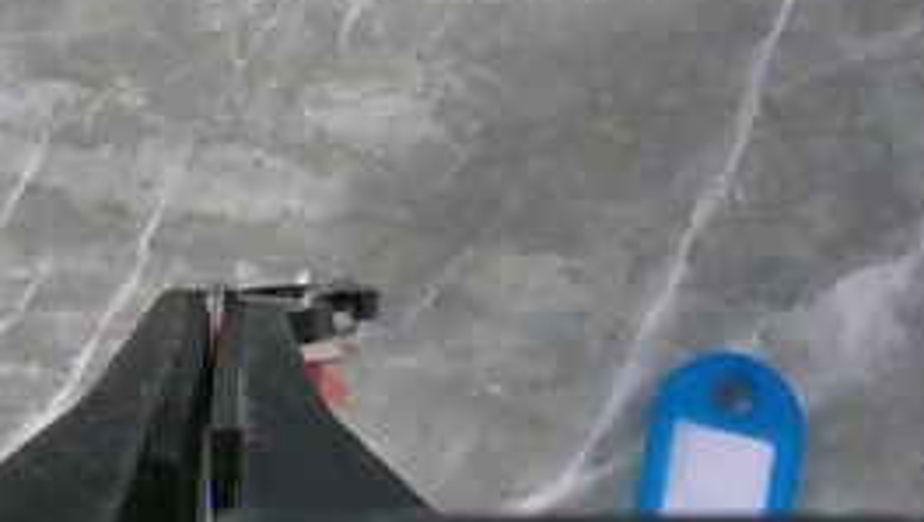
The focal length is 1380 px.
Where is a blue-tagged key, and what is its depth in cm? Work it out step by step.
Pixel: (726, 436)
Edges: (649, 432), (803, 440)
Size in pixels = √((803 − 649)² + (440 − 432)²) = 154 px
Real size ≈ 2.2 cm
Depth = focal length × real size / size in pixels = 1380 × 2.2 / 154 = 19.7 cm
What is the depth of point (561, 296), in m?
0.214
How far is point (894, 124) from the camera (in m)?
0.207
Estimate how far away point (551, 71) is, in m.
0.217
